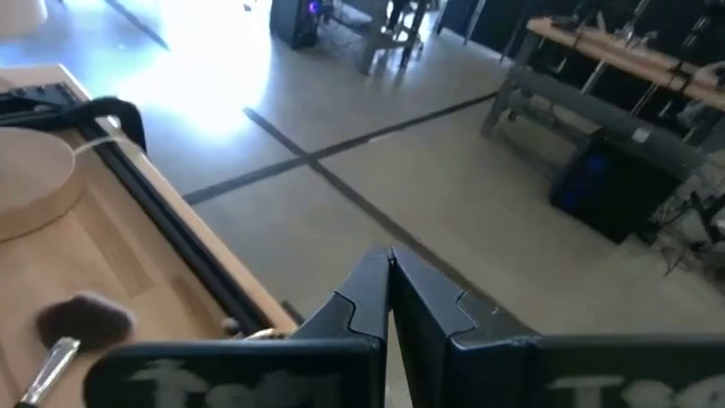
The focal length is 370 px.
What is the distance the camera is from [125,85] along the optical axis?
2.13 meters

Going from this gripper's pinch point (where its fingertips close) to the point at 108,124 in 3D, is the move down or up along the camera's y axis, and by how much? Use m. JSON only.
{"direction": "up", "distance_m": 0.115}

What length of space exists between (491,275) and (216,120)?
1676 millimetres

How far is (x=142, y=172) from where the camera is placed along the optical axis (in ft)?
1.35

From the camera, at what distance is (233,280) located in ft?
1.09

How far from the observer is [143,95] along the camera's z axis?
209.6 centimetres

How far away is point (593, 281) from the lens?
1.81 metres

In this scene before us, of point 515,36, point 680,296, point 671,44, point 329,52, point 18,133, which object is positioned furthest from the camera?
point 515,36

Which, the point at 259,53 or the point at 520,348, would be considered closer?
the point at 520,348

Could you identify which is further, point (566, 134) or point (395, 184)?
point (566, 134)

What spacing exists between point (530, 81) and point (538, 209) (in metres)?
0.88

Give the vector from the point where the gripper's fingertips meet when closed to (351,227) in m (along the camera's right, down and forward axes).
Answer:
(-0.052, 0.104, 1.589)

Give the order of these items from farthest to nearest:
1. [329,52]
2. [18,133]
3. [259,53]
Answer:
1. [329,52]
2. [259,53]
3. [18,133]

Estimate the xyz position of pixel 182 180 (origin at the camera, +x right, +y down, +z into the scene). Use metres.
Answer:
(-0.809, -0.090, 1.668)

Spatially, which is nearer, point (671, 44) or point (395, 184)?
point (395, 184)

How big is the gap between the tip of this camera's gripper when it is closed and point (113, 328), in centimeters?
27.7

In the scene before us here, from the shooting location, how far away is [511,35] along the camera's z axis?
14.106 ft

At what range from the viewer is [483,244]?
1826 millimetres

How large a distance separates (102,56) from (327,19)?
1.79 meters

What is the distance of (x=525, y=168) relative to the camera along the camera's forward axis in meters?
2.54

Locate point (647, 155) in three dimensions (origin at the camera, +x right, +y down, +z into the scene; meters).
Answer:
(1.541, -0.240, 1.954)

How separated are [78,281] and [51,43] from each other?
9.205 ft

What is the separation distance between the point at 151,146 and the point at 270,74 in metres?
1.17

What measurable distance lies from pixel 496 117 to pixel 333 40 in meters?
1.68

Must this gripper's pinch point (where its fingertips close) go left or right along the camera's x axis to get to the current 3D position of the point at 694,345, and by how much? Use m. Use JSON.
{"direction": "right", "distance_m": 0.021}

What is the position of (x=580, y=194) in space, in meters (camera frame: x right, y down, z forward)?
(1.301, -0.037, 2.161)

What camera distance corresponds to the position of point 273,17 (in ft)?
10.41
